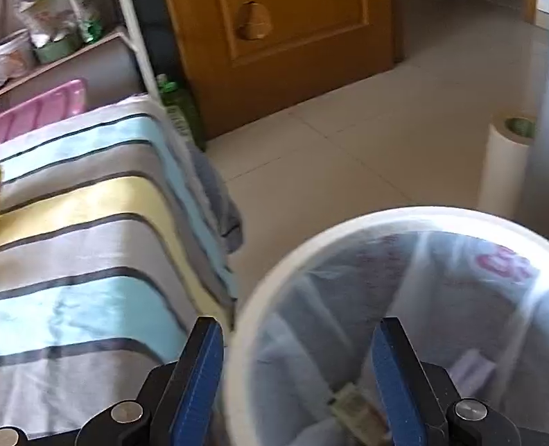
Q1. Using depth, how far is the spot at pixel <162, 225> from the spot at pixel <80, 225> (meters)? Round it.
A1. Just about 0.06 m.

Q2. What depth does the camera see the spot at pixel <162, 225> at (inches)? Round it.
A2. Somewhere near 12 in.

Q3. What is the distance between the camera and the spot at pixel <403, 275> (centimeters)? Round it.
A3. About 32 cm.

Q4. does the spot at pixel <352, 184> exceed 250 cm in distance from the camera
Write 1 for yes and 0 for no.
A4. 0

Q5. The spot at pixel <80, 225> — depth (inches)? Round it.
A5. Approximately 11 in.

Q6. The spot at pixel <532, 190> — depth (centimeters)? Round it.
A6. Somewhere near 54 cm.

